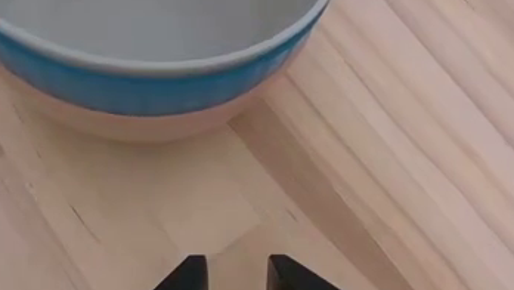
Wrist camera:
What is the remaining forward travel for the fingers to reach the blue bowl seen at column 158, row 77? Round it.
8 centimeters
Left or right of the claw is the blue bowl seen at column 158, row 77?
Left
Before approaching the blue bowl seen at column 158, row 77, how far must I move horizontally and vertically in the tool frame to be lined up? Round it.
3 centimeters to the left / 3 centimeters up
